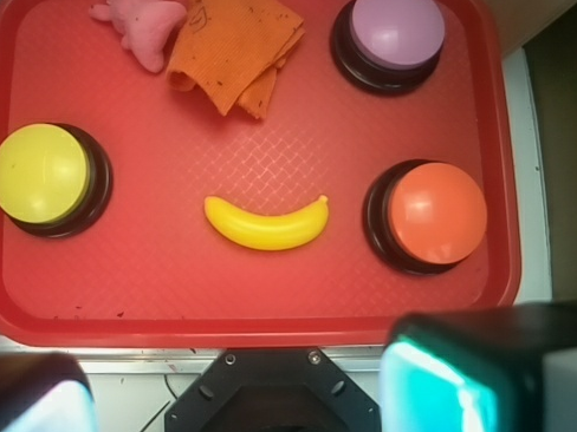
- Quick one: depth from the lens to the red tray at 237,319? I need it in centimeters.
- Close to 28.3 centimeters.
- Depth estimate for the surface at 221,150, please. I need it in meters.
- It's about 0.299 meters away.
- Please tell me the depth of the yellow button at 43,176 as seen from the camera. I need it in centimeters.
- It's roughly 24.6 centimeters from the lens.
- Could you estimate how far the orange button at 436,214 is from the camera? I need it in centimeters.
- 27.2 centimeters.
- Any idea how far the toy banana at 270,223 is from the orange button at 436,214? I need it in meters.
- Approximately 0.112 meters.
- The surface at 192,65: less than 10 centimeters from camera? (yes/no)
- no
